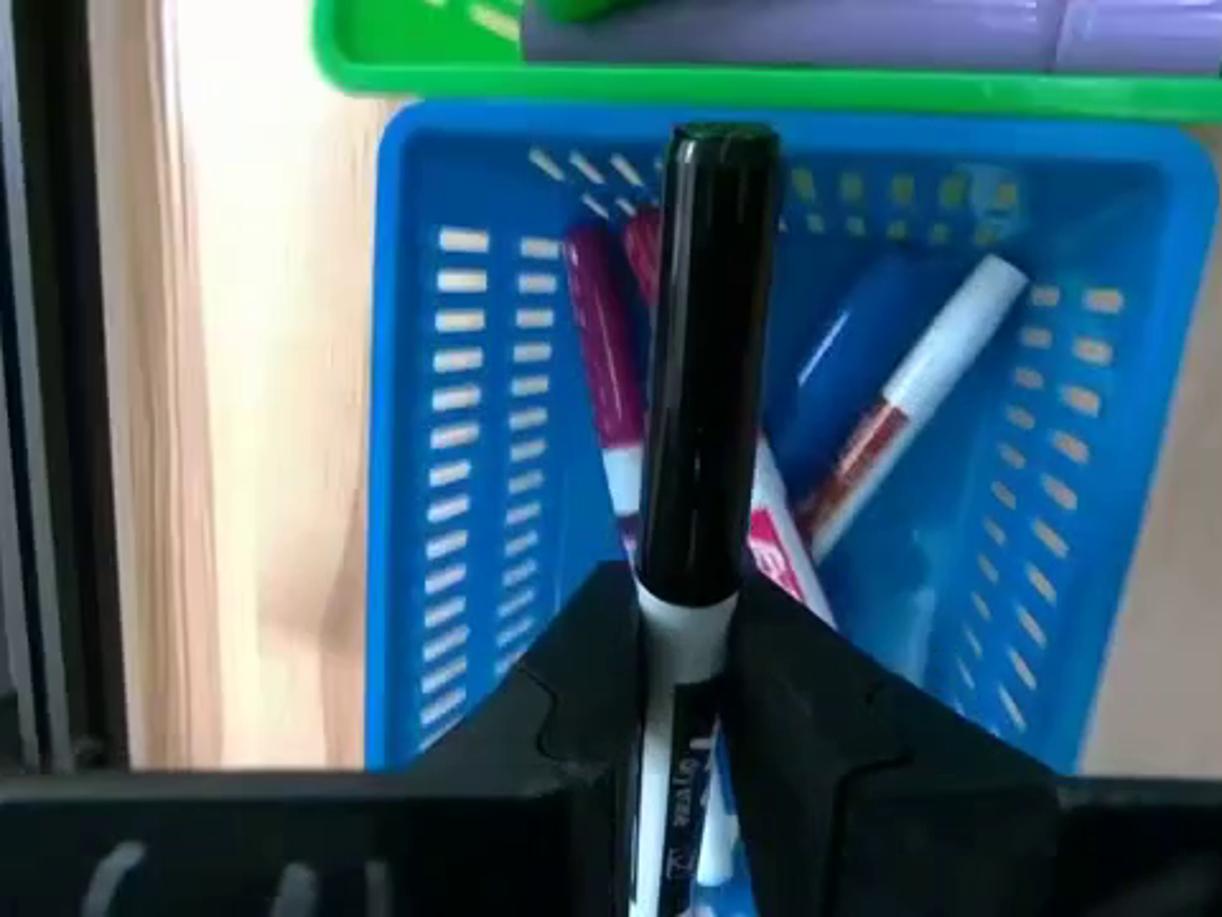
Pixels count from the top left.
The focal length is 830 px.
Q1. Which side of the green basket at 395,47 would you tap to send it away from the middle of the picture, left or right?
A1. right

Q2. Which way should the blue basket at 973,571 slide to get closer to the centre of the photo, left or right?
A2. left

